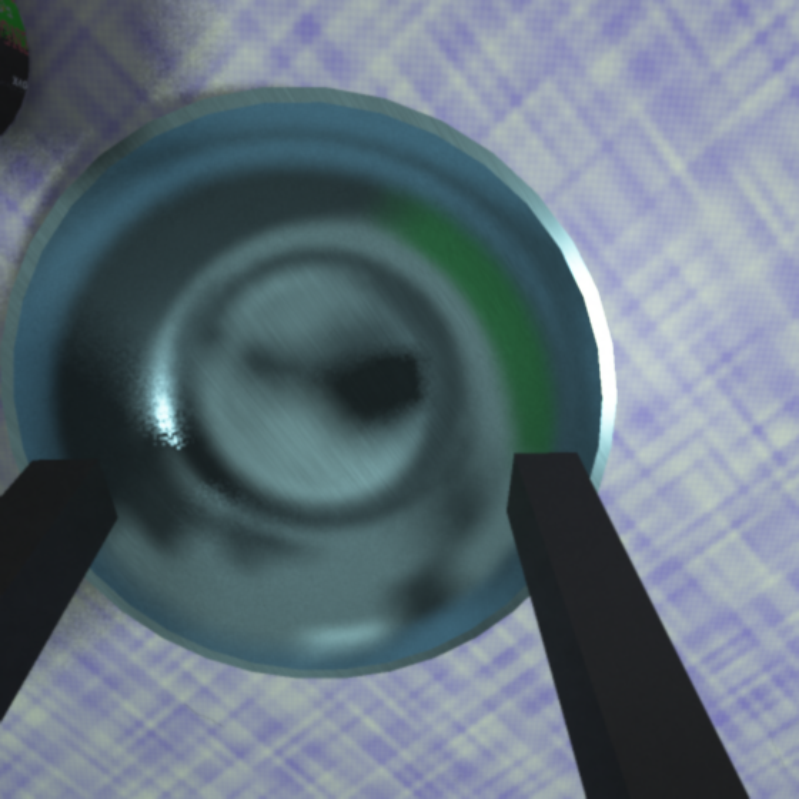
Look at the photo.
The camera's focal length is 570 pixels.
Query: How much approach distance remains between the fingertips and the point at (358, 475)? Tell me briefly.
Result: Still 5.3 cm.
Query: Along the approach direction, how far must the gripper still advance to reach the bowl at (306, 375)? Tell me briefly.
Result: 6.2 cm more.
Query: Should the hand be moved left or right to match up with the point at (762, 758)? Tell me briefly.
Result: I'd say right.
